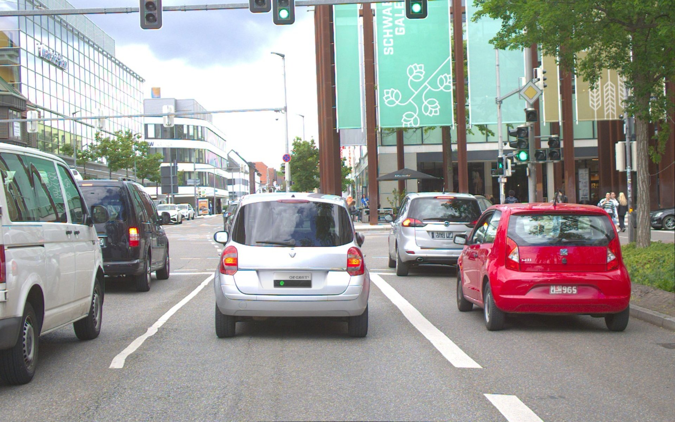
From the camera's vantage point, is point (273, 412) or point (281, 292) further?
point (281, 292)

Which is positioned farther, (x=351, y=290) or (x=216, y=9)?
(x=216, y=9)

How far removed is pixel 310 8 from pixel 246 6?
1476mm

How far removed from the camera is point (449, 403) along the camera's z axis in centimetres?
894

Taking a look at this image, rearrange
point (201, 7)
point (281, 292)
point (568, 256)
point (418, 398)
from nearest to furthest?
point (418, 398) → point (281, 292) → point (568, 256) → point (201, 7)

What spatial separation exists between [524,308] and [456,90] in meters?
45.7

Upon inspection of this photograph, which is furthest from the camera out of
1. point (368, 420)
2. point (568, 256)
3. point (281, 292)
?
point (568, 256)

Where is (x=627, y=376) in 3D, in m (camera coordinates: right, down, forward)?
(2.52, 1.45, 10.37)

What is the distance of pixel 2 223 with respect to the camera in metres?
8.96

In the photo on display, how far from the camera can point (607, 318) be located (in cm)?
1319

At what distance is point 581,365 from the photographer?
11.1 metres

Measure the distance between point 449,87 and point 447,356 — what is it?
47472mm

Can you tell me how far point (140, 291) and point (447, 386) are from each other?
35.7 feet

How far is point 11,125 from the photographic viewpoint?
6578 cm

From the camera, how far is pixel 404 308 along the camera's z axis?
16.6 metres

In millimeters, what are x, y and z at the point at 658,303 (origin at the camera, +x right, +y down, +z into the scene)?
(4305, 1281, 16058)

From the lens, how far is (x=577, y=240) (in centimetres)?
1321

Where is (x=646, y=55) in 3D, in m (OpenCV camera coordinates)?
(5.75, -2.78, 22.27)

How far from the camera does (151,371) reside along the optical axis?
34.5ft

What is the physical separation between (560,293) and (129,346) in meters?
4.68

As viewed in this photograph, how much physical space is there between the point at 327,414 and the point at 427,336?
5045mm

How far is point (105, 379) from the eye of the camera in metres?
10.1

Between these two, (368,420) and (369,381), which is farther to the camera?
(369,381)
